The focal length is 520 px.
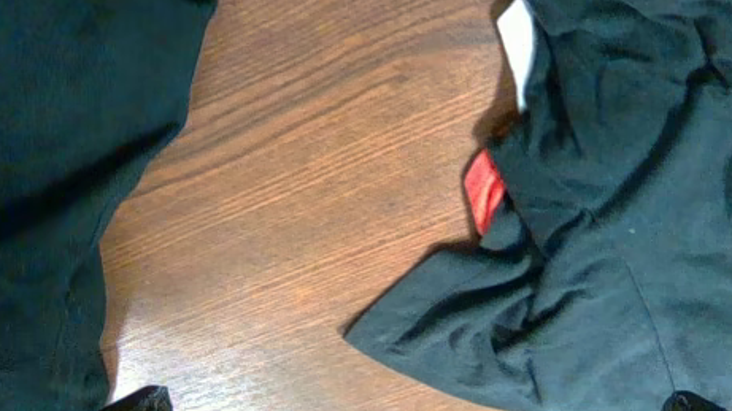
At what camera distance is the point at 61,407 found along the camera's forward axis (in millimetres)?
312

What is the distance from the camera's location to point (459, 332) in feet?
0.924

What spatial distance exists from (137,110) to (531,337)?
22.6cm

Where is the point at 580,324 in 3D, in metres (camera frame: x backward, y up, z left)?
(-0.253, -0.061, -0.110)

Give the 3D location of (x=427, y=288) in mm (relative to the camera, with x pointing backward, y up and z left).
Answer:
(-277, -45, -34)

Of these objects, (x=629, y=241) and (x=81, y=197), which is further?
(x=81, y=197)

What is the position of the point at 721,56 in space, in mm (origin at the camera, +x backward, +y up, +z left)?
(-196, 61, -144)

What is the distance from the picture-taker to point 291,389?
322mm

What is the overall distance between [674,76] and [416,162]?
4.67 inches

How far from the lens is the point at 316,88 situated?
0.245 m

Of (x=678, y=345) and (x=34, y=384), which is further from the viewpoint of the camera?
(x=34, y=384)

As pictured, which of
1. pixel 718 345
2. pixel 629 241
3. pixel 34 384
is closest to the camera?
pixel 629 241

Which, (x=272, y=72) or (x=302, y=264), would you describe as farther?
(x=302, y=264)

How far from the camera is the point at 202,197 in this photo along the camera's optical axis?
274 mm

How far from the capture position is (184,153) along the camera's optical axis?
0.870 feet

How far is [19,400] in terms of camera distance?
302mm

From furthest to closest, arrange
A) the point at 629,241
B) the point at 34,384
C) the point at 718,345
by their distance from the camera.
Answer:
the point at 34,384 → the point at 718,345 → the point at 629,241

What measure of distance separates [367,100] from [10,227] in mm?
192

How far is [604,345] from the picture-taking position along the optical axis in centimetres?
26.5

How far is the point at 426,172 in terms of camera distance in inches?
10.08

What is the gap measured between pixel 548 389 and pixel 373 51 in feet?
0.675

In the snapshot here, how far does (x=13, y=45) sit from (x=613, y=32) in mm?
260

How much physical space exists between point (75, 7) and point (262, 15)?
3.16 inches
